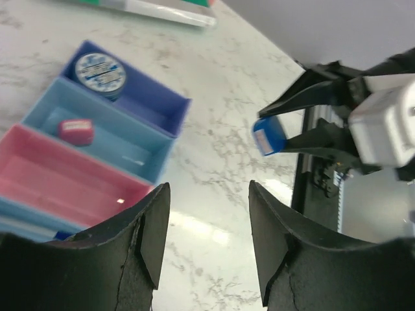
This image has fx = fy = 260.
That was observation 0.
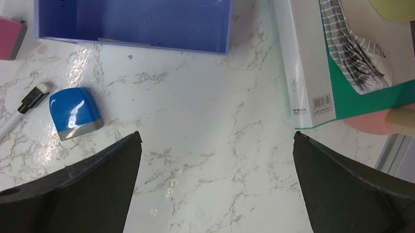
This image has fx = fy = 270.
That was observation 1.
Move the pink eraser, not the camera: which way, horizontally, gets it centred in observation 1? right
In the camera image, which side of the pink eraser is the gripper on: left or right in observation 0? right
